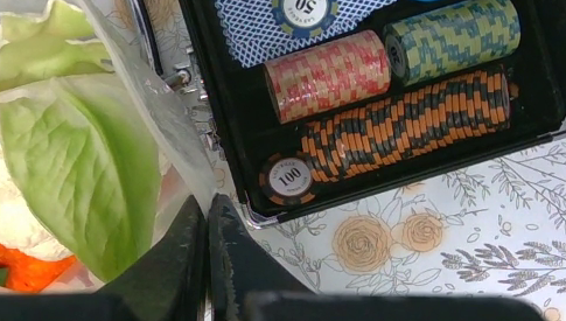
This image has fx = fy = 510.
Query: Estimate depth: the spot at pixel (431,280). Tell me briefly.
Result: The range from the camera to the spot at pixel (431,280) is 0.360 meters.
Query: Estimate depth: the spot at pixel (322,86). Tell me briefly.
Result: The range from the camera to the spot at pixel (322,86) is 0.296 meters.
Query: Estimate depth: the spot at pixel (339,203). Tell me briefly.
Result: The range from the camera to the spot at pixel (339,203) is 0.312 meters.
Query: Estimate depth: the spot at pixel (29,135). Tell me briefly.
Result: The range from the camera to the spot at pixel (29,135) is 0.144 meters.
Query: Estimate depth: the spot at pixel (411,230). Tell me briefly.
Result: The range from the camera to the spot at pixel (411,230) is 0.356 meters.
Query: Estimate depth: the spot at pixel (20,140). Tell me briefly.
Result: The range from the camera to the spot at pixel (20,140) is 0.144 meters.
